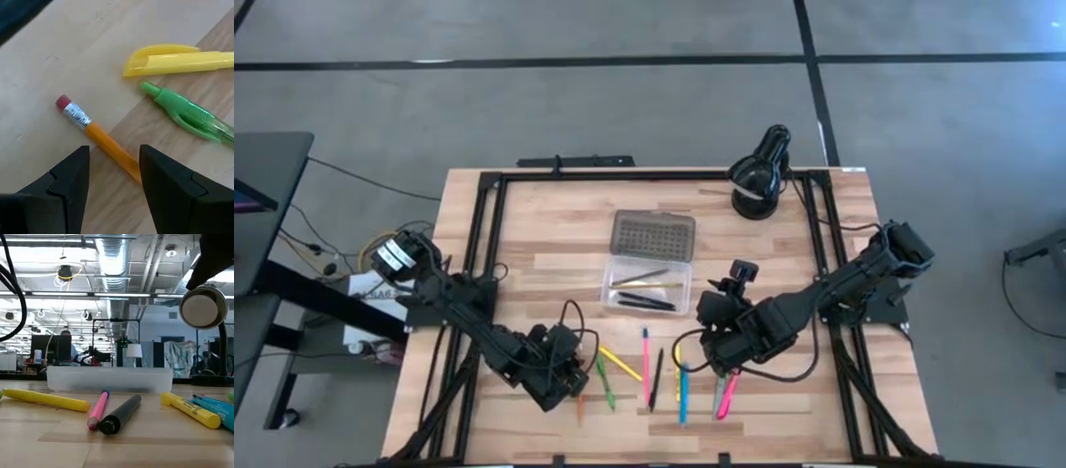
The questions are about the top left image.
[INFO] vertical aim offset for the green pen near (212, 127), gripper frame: 9mm up
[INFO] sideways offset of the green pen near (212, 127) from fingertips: 58mm right
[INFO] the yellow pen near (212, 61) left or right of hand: right
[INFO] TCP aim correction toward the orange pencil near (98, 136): 9mm left, 9mm up
